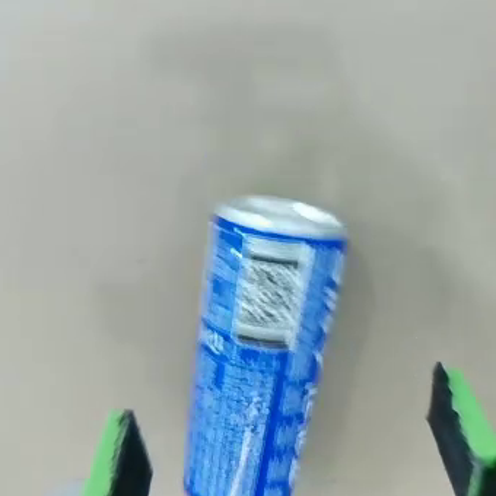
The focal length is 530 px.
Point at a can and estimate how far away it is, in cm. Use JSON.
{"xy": [274, 267], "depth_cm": 18.3}
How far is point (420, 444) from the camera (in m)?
0.25
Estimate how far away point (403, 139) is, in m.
0.22
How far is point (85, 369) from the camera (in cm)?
25.6
